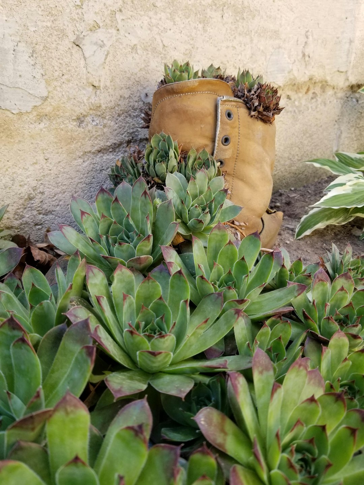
The estimated width of the succulent rosette seen at (155, 329) is 104 mm.
Of the boot used as planter and the succulent cluster seen at (119, 228), the shallower in depth is the succulent cluster.
Measured from the camera, the purple tinged leaf seen at (263, 385) is 274 mm away.
A ruler laid along the succulent cluster seen at (119, 228) would read about 91 mm.
